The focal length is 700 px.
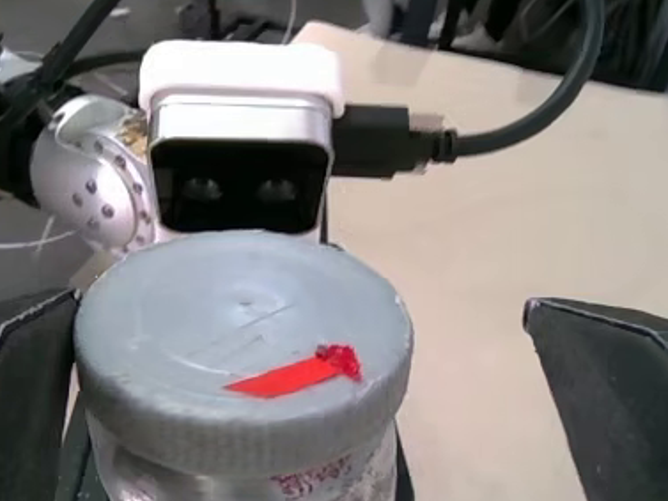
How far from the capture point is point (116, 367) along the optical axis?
0.262 ft

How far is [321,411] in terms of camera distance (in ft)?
0.253

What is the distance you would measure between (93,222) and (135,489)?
204 millimetres

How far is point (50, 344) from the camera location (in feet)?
0.279

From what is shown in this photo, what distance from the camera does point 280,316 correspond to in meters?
0.092

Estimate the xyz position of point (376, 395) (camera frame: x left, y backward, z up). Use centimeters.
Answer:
(-0.5, -8.3, -1.7)

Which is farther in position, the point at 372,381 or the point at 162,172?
the point at 162,172

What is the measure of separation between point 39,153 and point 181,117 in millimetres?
156

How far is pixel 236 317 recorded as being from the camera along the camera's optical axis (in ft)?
0.297

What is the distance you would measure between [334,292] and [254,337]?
16 mm

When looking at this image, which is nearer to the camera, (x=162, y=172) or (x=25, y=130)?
(x=162, y=172)

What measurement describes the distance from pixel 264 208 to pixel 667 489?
107 millimetres

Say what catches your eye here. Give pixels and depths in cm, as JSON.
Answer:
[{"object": "grey lid", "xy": [243, 353], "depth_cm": 8.4}]

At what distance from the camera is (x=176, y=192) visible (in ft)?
0.504

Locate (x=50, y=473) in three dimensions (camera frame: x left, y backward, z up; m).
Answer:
(0.035, -0.082, -0.027)

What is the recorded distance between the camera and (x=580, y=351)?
0.307 feet

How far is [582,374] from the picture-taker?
93 millimetres

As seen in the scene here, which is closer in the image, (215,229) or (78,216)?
(215,229)
